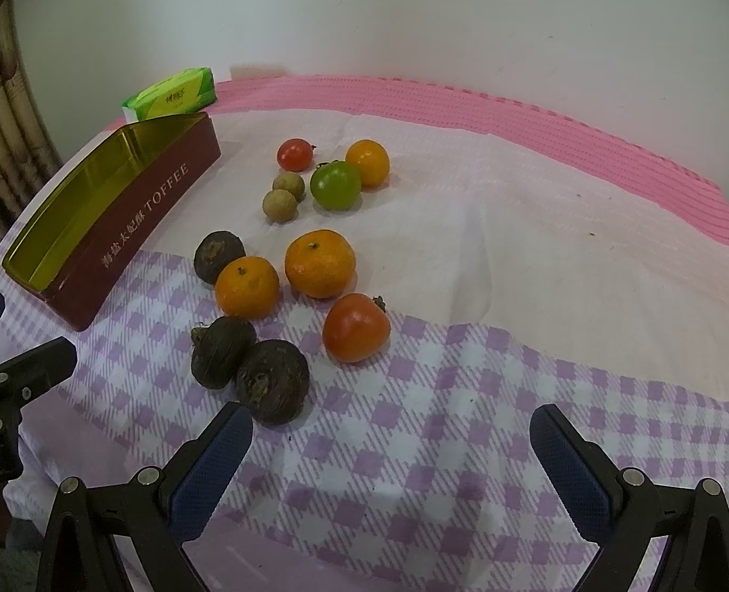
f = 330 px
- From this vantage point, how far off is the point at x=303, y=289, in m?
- 0.183 metres
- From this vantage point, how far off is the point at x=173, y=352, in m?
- 0.177 metres
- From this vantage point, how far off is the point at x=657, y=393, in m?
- 0.146 metres
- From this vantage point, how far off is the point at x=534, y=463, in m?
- 0.135 metres
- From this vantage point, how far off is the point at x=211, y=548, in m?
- 0.114 metres
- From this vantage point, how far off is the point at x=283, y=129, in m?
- 0.330 metres
